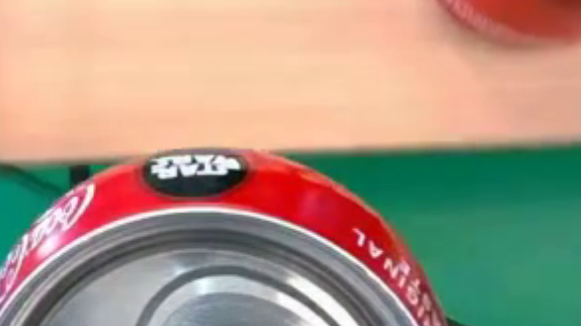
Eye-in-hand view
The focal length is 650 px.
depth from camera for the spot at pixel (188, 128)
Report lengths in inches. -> It's roughly 7.8 in from the lens.
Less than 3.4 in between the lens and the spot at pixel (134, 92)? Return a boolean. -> False
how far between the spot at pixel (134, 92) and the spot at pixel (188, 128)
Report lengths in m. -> Around 0.020 m.
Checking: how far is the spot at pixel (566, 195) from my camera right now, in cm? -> The camera is 35.9 cm from the spot at pixel (566, 195).
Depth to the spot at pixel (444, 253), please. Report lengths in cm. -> Roughly 35.0 cm.
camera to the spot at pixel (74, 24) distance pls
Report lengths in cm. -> I'd estimate 19.9 cm.
